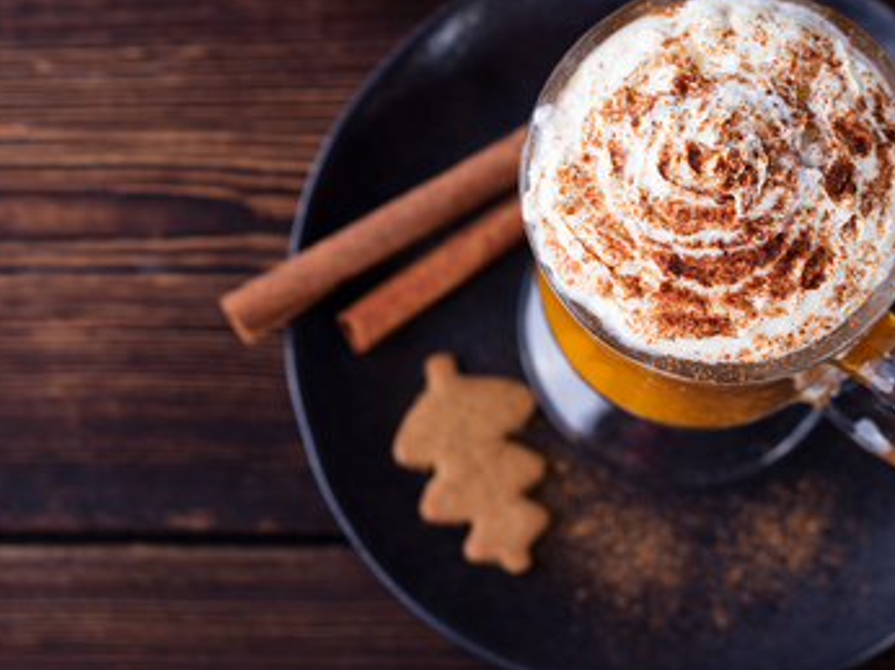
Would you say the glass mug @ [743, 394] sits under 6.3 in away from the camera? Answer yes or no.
No
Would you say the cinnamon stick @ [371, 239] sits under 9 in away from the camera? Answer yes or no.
No
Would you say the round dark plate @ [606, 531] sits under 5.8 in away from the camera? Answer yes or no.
No
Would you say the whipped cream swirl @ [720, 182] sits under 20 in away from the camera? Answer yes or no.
Yes
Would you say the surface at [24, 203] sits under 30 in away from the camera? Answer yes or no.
Yes
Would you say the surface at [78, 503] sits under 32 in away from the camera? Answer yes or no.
Yes
